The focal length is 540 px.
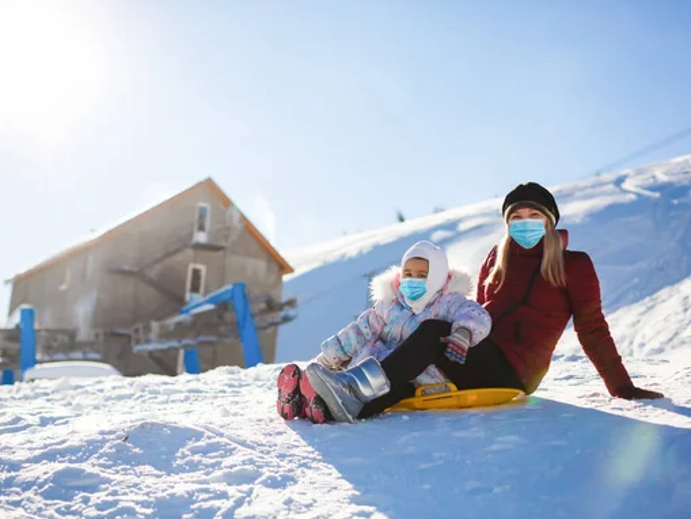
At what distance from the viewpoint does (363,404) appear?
10.4ft

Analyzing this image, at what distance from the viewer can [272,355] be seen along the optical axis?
70.3ft

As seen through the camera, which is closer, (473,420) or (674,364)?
(473,420)

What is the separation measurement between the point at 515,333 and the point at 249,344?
32.1 ft

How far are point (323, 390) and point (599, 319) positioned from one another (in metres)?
1.71

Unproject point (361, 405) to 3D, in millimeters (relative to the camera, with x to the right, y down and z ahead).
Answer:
(94, 858, 3166)

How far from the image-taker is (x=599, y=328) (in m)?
3.27

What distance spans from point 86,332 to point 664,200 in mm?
27247

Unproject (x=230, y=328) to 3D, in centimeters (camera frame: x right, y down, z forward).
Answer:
(-331, 196, 1529)

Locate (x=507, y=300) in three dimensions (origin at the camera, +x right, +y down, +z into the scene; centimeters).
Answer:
(102, 26, 344)

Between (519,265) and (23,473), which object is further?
(519,265)

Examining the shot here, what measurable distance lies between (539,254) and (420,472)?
1731 mm

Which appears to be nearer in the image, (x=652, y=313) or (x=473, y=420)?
(x=473, y=420)

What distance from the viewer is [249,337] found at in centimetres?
1246

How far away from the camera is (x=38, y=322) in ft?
66.2

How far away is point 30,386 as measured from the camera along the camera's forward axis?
655 centimetres

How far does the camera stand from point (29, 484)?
2187 millimetres

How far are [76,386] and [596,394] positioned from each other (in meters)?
5.64

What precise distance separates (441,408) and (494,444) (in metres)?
0.87

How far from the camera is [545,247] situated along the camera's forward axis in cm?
337

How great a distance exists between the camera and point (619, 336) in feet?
47.5

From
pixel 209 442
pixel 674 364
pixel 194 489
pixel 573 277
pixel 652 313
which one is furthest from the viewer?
pixel 652 313

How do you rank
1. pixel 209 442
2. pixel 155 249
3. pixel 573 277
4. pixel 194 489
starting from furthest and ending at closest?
pixel 155 249 → pixel 573 277 → pixel 209 442 → pixel 194 489
